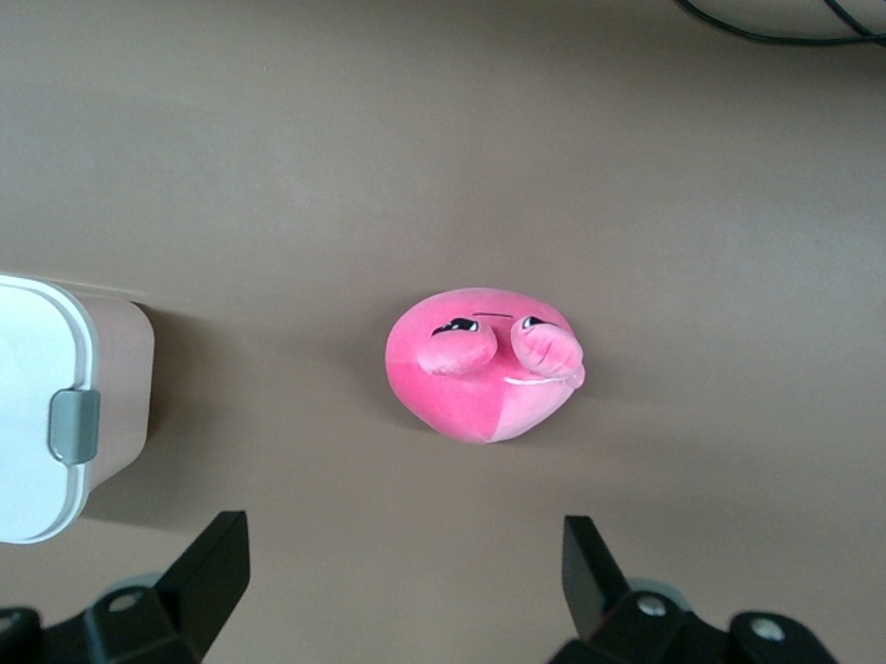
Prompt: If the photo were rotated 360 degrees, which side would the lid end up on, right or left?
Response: left

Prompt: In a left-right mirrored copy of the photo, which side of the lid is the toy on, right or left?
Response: left

